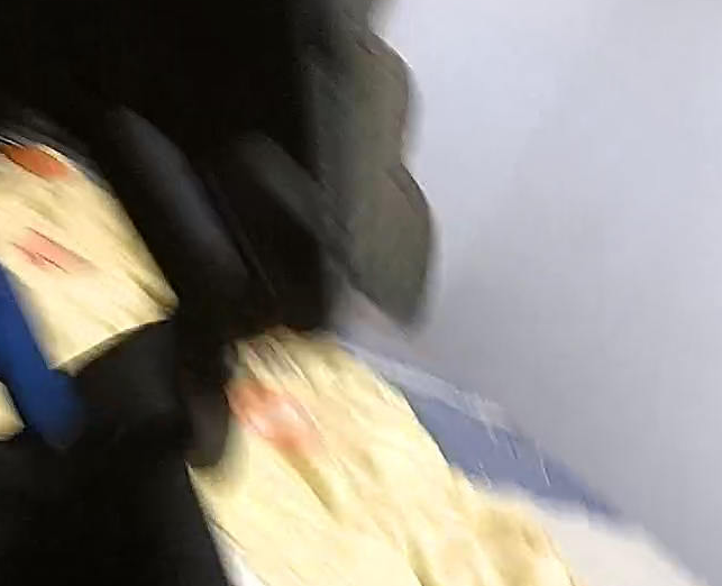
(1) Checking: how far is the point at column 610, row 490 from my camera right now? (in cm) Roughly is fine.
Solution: I'd estimate 194 cm.
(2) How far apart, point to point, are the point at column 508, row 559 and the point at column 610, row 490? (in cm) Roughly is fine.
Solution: Estimated: 148 cm.
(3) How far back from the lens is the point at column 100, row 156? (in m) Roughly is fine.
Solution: That's 0.13 m.
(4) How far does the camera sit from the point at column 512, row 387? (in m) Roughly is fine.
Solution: I'd say 2.21 m.
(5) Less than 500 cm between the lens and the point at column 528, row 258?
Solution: Yep
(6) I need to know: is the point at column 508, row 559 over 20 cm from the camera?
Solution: Yep
